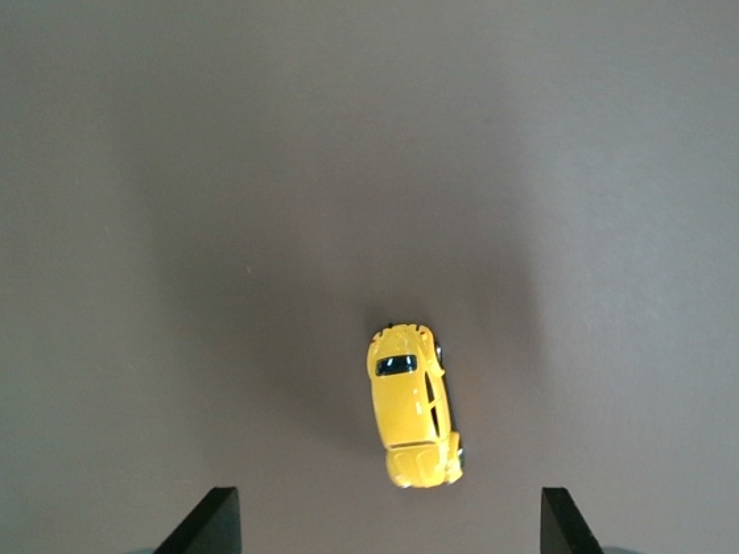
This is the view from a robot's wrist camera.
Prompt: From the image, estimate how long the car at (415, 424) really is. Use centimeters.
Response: In the real world, the longest dimension of the car at (415, 424) is about 10.5 centimeters.

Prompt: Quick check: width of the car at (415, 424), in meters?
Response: The true width of the car at (415, 424) is 0.047 meters.

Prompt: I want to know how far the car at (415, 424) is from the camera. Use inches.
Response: Along the camera's viewing axis, the car at (415, 424) is 11.8 inches out.

